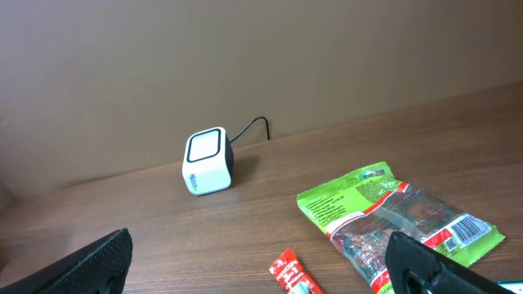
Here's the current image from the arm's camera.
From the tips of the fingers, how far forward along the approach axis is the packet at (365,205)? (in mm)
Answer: 188
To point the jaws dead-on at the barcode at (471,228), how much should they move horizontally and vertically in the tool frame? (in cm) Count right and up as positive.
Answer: [20.5, -10.6]
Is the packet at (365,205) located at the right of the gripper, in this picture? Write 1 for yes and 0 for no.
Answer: 1
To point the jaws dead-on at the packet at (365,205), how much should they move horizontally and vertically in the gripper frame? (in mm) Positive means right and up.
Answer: [127, -125]
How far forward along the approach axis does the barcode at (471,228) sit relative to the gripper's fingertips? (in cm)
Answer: 12.8
